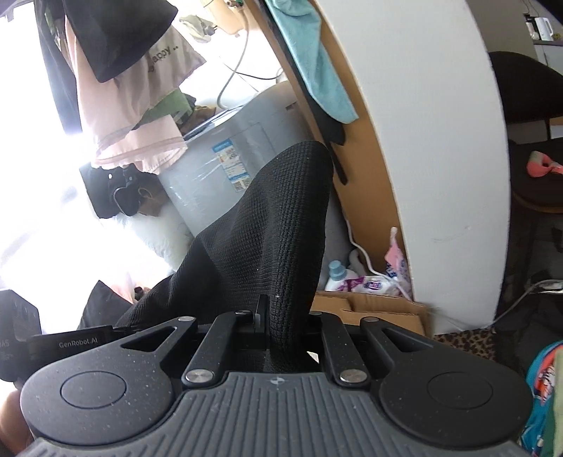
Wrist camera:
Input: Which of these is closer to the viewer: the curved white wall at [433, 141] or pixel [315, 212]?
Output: Pixel [315, 212] is closer to the camera.
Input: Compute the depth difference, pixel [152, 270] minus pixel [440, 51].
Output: by 807 mm
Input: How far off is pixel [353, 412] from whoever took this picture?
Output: Pixel [353, 412] sits about 45 mm away.
